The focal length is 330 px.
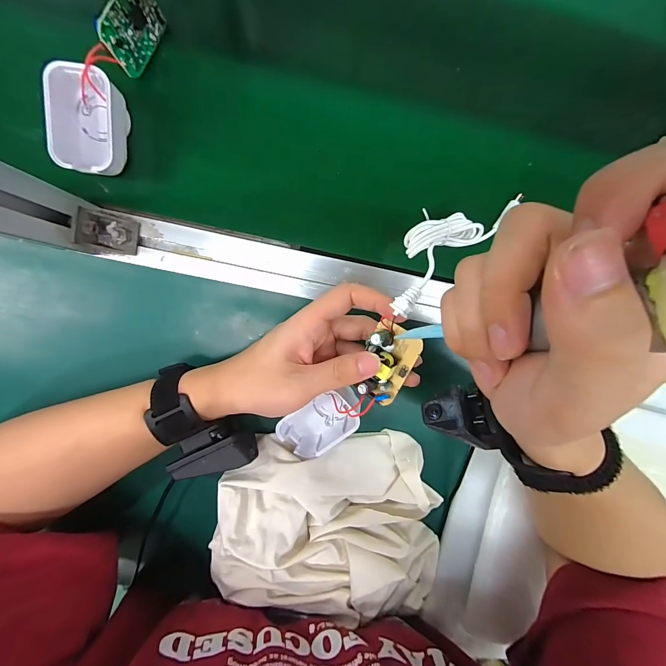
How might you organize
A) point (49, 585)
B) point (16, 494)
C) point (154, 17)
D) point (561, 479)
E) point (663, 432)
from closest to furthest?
point (561, 479) < point (49, 585) < point (16, 494) < point (154, 17) < point (663, 432)

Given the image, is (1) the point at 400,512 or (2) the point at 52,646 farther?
(1) the point at 400,512

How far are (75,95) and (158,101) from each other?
0.209ft

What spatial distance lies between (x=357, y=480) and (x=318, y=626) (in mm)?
112

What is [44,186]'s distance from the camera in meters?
0.215

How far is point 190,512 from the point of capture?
0.314 m

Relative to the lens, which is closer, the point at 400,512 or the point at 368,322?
the point at 368,322

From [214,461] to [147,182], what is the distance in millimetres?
253

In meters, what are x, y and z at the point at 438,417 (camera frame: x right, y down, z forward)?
(0.068, 0.054, 0.211)

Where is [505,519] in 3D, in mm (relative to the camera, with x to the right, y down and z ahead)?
(161, 173, 305)

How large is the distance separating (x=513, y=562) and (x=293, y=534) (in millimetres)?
212

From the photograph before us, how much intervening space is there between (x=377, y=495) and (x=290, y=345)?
16.4cm

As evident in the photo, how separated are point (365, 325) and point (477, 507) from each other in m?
0.216

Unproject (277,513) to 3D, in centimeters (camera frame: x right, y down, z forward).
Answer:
(-4.5, 14.7, 26.6)

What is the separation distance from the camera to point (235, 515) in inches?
10.25

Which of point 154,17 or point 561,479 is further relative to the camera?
point 154,17

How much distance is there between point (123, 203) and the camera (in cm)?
27.3

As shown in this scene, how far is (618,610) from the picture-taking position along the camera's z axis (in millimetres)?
221

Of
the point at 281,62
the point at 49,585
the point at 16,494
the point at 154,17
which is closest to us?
the point at 49,585

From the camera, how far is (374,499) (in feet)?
0.965

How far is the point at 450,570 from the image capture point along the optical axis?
31.6 cm

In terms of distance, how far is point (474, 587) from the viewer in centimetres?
31.0

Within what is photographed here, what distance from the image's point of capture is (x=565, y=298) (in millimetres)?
86
